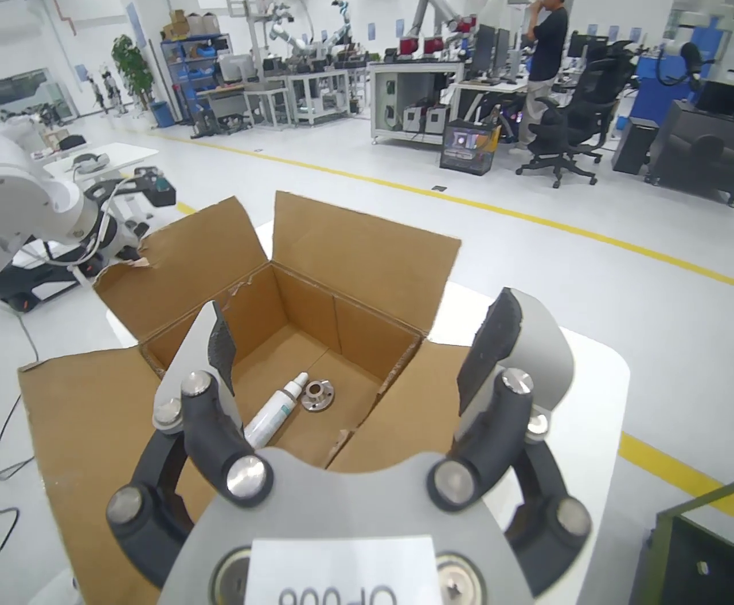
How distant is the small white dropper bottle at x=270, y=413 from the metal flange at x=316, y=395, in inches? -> About 2.8in.
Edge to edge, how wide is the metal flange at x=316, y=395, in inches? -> About 2.0in.
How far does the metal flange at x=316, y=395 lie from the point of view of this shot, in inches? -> About 17.1in.
